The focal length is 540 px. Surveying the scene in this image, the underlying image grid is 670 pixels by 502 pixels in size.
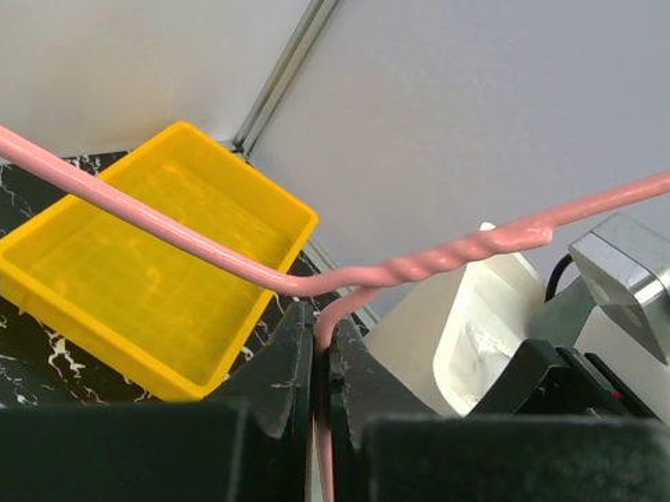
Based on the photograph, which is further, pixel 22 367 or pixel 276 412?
pixel 22 367

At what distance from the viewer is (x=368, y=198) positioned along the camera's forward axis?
868 millimetres

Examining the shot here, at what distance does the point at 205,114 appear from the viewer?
848mm

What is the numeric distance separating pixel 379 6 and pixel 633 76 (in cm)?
35.2

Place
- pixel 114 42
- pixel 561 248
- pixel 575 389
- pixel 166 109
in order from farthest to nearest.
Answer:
1. pixel 166 109
2. pixel 561 248
3. pixel 114 42
4. pixel 575 389

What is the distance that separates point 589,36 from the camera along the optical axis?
2.099 ft

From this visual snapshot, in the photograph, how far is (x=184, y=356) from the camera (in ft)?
1.96

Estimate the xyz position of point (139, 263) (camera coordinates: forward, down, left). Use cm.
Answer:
(65.0, 1.5, 23.7)

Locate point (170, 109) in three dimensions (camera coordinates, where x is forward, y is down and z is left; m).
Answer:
(0.781, -0.205, 0.239)

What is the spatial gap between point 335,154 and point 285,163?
0.11 meters

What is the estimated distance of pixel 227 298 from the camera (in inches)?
27.12

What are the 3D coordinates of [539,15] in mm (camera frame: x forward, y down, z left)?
(664, -291, -252)

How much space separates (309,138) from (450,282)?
19.00 inches

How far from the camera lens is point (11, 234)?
0.51m

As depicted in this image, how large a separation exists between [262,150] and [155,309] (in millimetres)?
429

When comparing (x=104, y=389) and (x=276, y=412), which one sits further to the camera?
(x=104, y=389)

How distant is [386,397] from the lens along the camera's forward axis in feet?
0.29

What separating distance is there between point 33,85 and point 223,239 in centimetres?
29.5

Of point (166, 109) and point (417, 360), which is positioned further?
point (166, 109)

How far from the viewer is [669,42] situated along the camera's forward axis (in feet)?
1.96

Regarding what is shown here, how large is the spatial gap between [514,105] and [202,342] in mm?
497

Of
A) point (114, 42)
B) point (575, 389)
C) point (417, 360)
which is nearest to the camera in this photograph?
point (575, 389)

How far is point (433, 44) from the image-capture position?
74.5 centimetres
